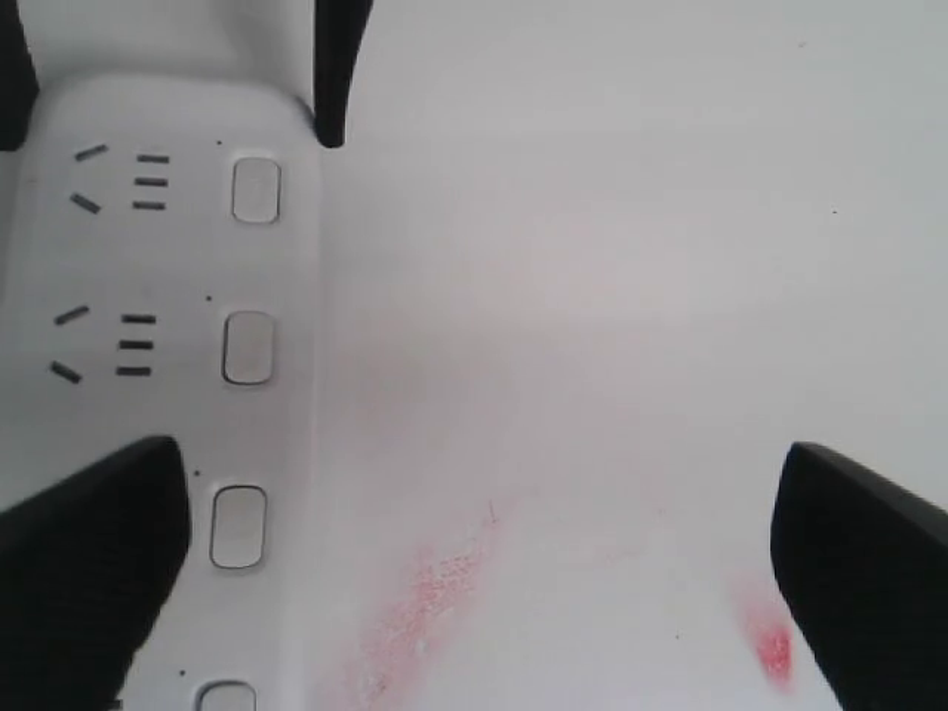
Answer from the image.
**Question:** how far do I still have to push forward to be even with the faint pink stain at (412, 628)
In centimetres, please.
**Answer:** 5.7 cm.

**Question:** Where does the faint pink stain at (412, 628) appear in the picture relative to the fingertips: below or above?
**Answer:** Below.

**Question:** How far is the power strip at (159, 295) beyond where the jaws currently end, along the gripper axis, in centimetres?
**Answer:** 7.1 cm.

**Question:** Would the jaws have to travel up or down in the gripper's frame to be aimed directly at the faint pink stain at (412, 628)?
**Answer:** Down.

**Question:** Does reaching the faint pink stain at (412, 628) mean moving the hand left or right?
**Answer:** Left.

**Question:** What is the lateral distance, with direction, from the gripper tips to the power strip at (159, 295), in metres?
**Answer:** 0.077 m left.

